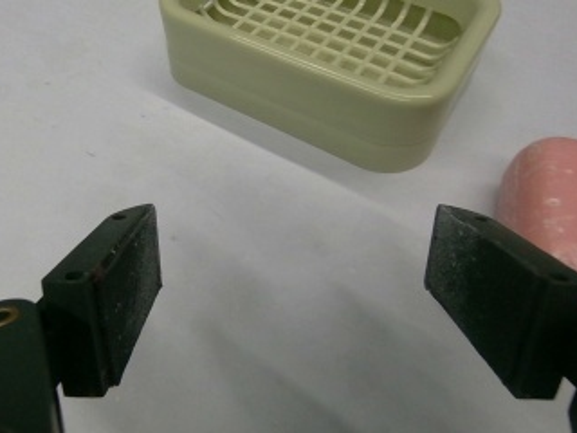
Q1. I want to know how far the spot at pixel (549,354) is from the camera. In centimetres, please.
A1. The depth is 7.0 centimetres.

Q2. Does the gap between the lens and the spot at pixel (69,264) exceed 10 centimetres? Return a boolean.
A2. false

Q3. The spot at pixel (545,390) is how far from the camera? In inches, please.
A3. Maybe 2.8 inches.

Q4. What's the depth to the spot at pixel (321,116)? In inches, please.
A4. Depth: 5.6 inches.

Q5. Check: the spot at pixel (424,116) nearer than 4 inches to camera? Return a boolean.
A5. false

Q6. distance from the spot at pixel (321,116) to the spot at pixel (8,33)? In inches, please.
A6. Roughly 6.9 inches in a straight line.

